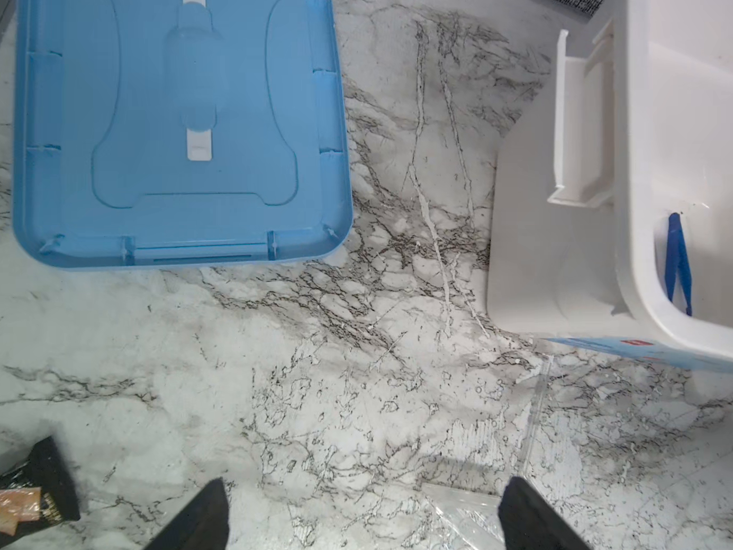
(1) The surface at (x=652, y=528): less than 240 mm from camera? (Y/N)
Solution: N
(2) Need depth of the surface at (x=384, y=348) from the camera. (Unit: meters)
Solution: About 0.304 m from the camera.
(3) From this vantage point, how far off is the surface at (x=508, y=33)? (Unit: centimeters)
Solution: 41.3 cm or so.
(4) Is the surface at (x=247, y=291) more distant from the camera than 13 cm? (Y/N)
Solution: Y
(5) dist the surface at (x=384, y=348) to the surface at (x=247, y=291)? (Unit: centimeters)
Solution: Around 12.3 cm.
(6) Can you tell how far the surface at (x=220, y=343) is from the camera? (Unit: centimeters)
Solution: The depth is 27.5 cm.
